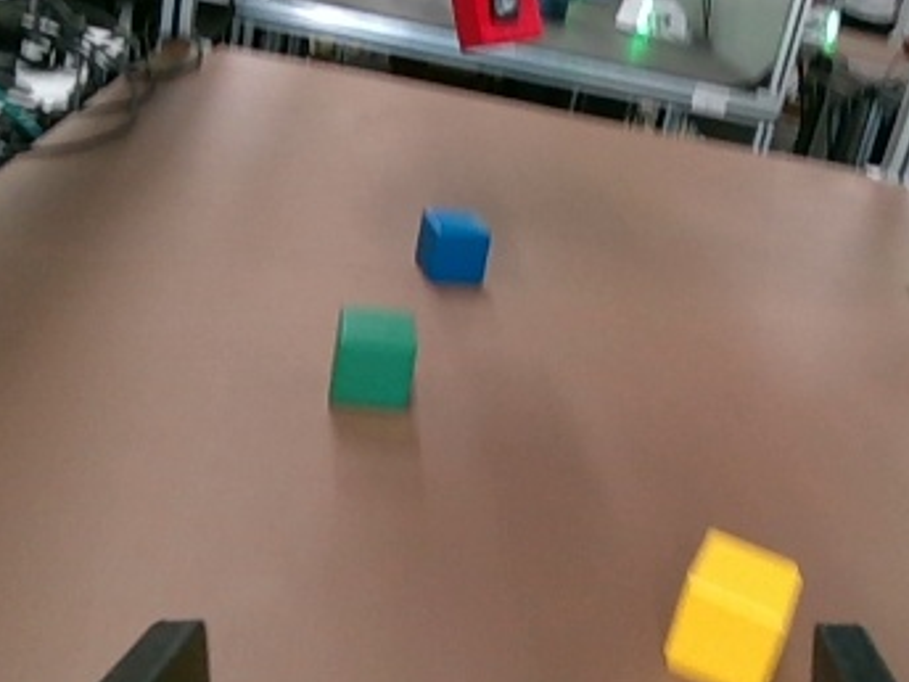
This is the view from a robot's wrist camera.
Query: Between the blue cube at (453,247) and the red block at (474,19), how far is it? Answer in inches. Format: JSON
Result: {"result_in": 9.6}
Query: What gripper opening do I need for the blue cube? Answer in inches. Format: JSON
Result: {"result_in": 2.6}
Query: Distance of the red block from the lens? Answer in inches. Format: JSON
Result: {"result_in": 27.8}
